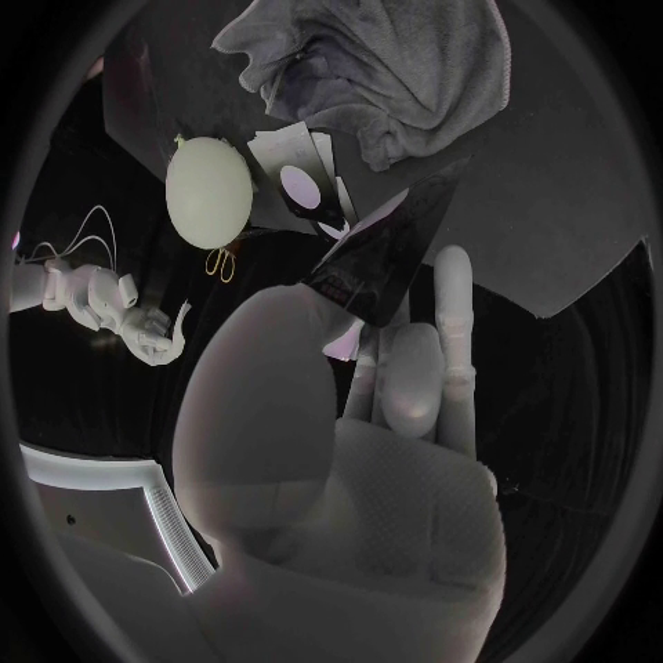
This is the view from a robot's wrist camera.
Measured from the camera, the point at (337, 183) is 26.1 centimetres away.
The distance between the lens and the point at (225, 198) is 25.1 centimetres.
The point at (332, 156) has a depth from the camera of 22.0 centimetres.
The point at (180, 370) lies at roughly 101.8 centimetres from the camera.
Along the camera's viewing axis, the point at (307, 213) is 35.8 centimetres out.
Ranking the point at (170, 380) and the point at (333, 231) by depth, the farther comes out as the point at (170, 380).
